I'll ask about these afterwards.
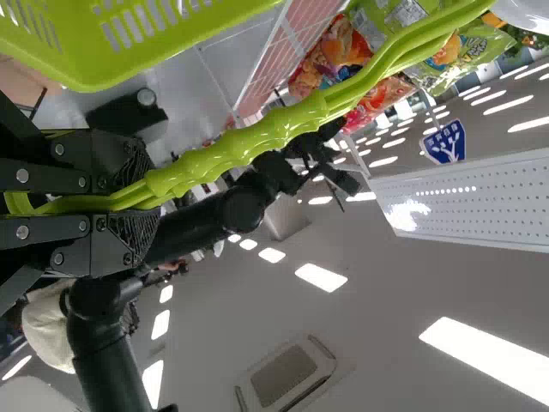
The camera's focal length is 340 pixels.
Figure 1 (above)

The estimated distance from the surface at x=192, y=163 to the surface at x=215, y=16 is 17.9 cm.
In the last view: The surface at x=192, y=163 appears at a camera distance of 16.4 cm.
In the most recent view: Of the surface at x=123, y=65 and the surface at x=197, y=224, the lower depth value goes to the surface at x=123, y=65.
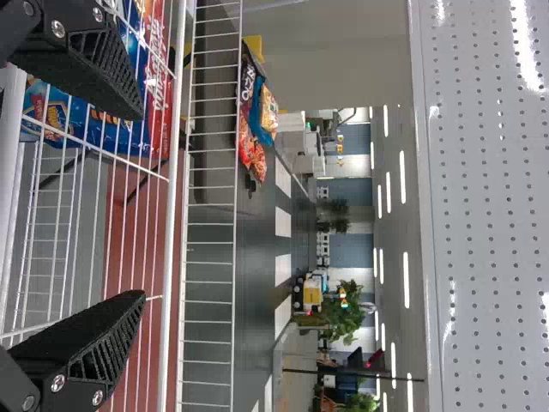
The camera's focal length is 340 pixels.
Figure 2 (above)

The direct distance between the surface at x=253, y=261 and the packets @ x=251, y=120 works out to 325.1 cm.
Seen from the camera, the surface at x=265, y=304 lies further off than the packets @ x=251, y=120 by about 363.2 cm.
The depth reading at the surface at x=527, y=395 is 37.8 cm.
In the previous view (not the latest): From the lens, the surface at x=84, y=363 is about 46.2 cm away.
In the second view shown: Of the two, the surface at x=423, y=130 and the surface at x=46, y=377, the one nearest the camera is the surface at x=46, y=377.
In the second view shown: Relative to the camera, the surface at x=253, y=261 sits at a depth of 450.7 cm.
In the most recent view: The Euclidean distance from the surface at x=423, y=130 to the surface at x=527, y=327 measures 26.3 cm.
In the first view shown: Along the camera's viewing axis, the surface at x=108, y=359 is 46.8 cm out.
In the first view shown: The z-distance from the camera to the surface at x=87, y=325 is 46.2 cm.
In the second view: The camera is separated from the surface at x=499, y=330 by 39.1 cm.
